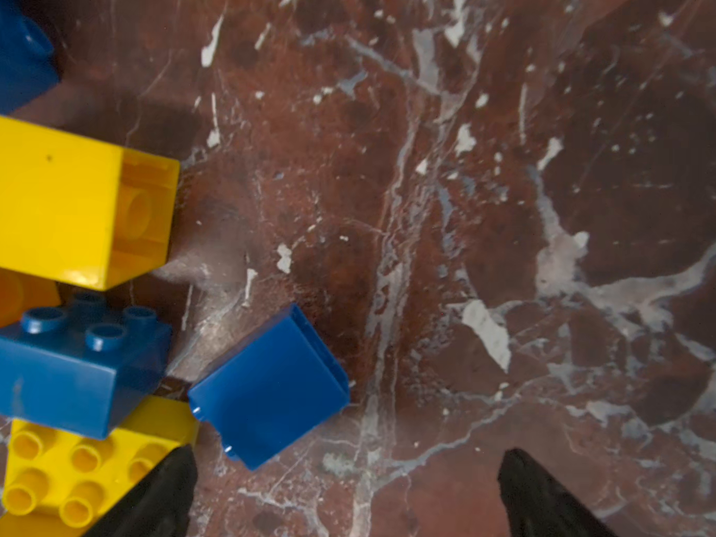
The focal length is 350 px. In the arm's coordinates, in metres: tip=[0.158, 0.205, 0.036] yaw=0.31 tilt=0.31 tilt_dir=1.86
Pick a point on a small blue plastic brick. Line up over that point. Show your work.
Small blue plastic brick: at (274, 389)
Spot straight below the gripper: (339, 401)
Gap right in the image: about -0.020 m
Gap up in the image: about 0.014 m
Image right, in the arm's axes = (cos(yaw), sin(yaw)) = (cos(0.31), sin(0.31)) = (0.952, 0.305)
Image up, in the arm's axes = (-sin(yaw), cos(yaw)) = (-0.305, 0.952)
Move = gap right * image right + gap up * image up = -0.020 * (0.952, 0.305) + 0.014 * (-0.305, 0.952) = (-0.023, 0.007) m
New position = tip + move = (0.158, 0.205) + (-0.023, 0.007) = (0.135, 0.212) m
Length of the move = sqrt((-0.023)^2 + 0.007^2) = 0.024 m
Lined up to begin with (within 0.02 m)? 0.024 >= 0.02, so no
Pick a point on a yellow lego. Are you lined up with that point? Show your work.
Yellow lego: at (51, 203)
Spot straight below the gripper: (339, 401)
Gap right in the image: about -0.066 m
Gap up in the image: about 0.064 m
Image right, in the arm's axes = (cos(yaw), sin(yaw)) = (cos(0.31), sin(0.31)) = (0.952, 0.305)
Image up, in the arm's axes = (-sin(yaw), cos(yaw)) = (-0.305, 0.952)
Move = gap right * image right + gap up * image up = -0.066 * (0.952, 0.305) + 0.064 * (-0.305, 0.952) = (-0.082, 0.041) m
New position = tip + move = (0.158, 0.205) + (-0.082, 0.041) = (0.076, 0.246) m
Length of the move = sqrt((-0.082)^2 + 0.041^2) = 0.092 m
Lined up (within 0.02 m)? 0.092 >= 0.02, so no
